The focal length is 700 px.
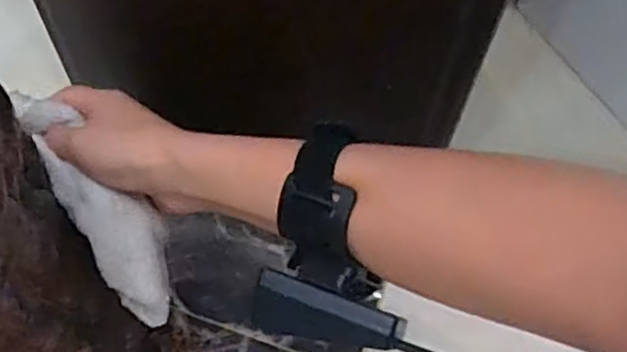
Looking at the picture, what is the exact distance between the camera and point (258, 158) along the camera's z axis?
347mm

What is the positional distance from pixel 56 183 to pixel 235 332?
9.28 inches

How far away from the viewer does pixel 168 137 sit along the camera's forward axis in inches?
14.09

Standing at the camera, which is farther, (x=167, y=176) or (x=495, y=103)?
(x=495, y=103)

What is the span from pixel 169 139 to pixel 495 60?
0.44 metres

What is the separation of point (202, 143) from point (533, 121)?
43.6 centimetres

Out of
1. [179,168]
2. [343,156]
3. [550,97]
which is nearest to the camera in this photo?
[343,156]

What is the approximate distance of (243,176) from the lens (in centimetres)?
35.0

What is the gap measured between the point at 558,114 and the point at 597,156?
51mm

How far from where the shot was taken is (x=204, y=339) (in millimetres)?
573

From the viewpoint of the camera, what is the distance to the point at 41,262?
1.148 feet

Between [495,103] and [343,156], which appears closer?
[343,156]

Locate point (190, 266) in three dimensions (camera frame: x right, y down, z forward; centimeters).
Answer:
(-10.8, 7.9, 60.5)

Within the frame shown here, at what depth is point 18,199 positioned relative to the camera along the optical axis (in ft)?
1.09

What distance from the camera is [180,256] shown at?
0.61 metres

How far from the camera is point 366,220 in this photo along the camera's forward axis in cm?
30.5

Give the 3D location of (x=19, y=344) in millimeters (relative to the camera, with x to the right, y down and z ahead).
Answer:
(-147, 85, 339)

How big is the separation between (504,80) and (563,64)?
0.05 m

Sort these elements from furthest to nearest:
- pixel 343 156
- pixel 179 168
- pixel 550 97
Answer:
pixel 550 97
pixel 179 168
pixel 343 156

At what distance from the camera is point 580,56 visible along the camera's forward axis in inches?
26.88

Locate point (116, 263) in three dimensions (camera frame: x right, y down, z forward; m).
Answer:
(-0.109, 0.048, 0.378)

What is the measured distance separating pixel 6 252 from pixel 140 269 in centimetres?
8.5
